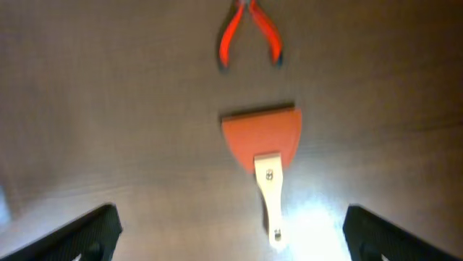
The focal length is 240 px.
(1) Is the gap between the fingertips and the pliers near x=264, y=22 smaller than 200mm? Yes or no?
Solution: No.
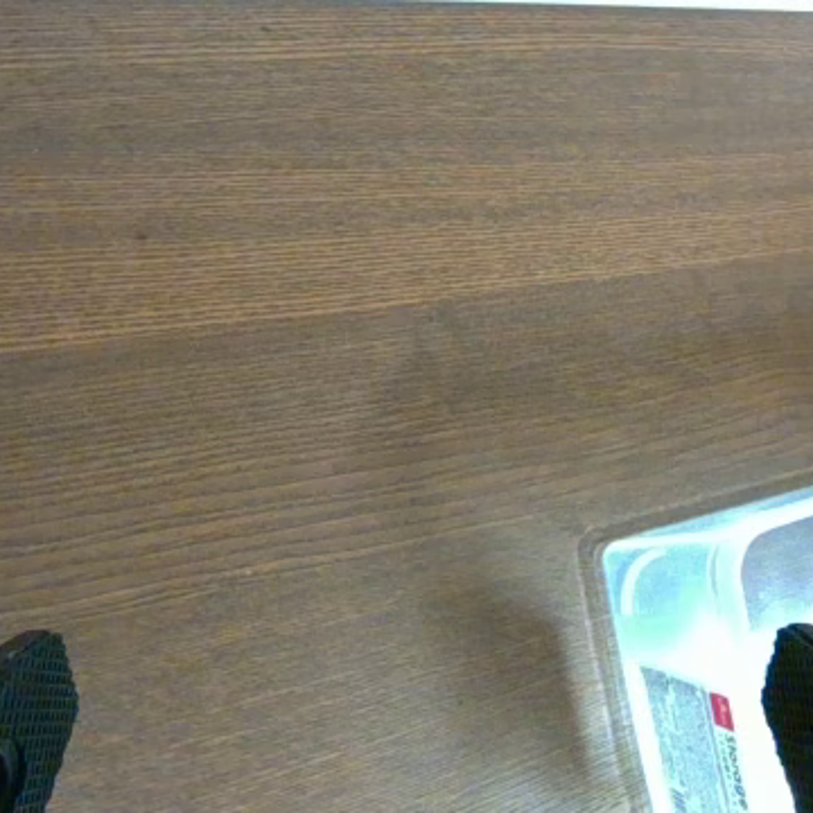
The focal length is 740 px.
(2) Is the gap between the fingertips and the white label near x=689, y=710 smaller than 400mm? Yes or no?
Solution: Yes.
